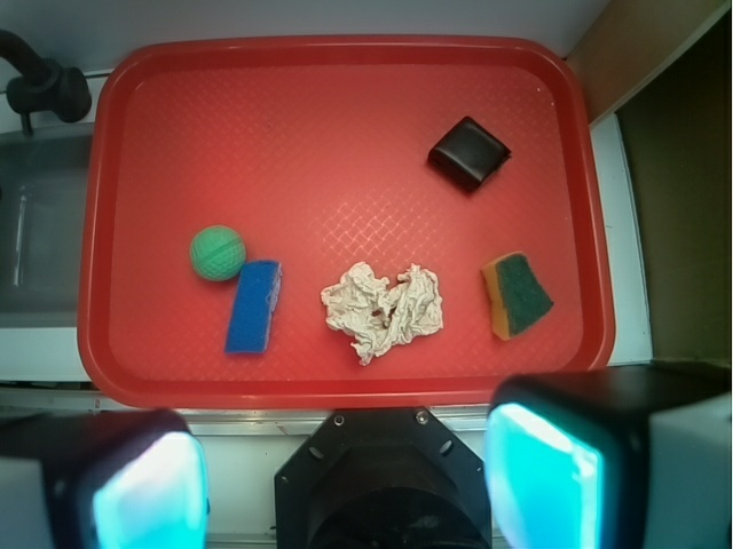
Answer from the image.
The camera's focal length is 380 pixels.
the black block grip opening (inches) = 1.8
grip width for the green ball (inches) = 1.5
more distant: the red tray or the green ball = red tray
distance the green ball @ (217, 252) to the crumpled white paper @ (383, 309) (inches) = 4.8
